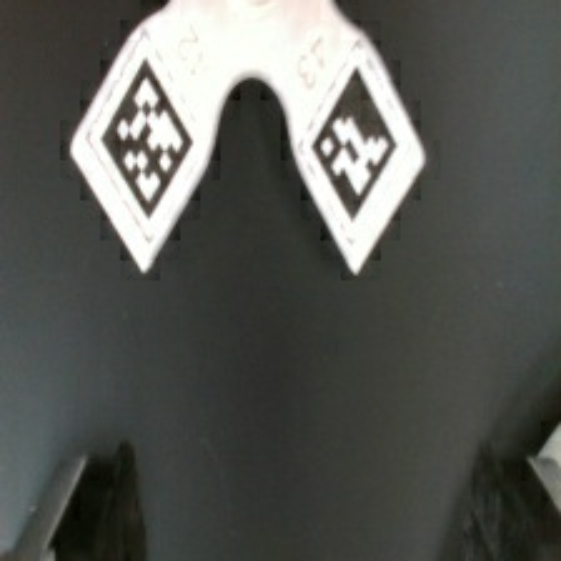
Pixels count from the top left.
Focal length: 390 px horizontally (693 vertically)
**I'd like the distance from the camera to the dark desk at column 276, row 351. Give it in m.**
0.143 m

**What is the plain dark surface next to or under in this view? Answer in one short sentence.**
The dark surface is under the white piece with the printed markers.

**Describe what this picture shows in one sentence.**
A white forked piece with two black-and-white square markers is seen over a plain dark grey surface, with parts of gripper fingers at the lower corners.

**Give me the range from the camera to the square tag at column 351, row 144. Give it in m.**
0.121 m

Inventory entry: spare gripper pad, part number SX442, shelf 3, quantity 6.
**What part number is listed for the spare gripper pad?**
Part number SX442

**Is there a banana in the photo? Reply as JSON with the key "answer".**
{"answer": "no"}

